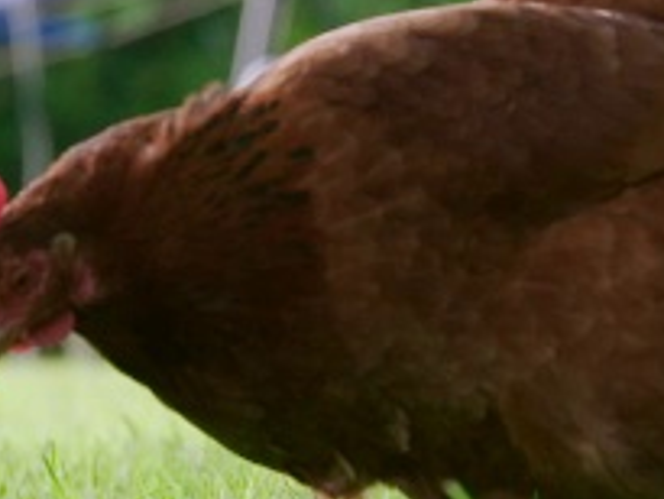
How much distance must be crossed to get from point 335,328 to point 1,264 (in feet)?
1.48

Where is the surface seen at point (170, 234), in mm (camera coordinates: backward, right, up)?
(-2762, -211, 19)

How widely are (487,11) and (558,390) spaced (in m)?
0.53

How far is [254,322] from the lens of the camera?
2720 millimetres

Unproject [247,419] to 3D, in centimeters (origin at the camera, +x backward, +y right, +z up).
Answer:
(-281, -11, -22)

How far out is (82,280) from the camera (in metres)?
2.77

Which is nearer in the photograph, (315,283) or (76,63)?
(315,283)

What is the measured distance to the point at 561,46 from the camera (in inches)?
112

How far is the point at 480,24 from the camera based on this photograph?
2.84 m

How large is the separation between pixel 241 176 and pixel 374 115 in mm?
189

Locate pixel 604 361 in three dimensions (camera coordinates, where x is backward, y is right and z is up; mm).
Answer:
(-2686, 334, -138)

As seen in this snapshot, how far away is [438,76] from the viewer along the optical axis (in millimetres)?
2791

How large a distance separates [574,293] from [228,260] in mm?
436

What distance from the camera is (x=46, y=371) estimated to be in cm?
941

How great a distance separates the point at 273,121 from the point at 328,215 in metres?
0.16

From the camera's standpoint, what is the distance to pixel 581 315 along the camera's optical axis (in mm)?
2685

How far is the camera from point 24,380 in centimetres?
820

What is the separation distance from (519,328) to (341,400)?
0.80ft

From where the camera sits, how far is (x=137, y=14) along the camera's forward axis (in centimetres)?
1740
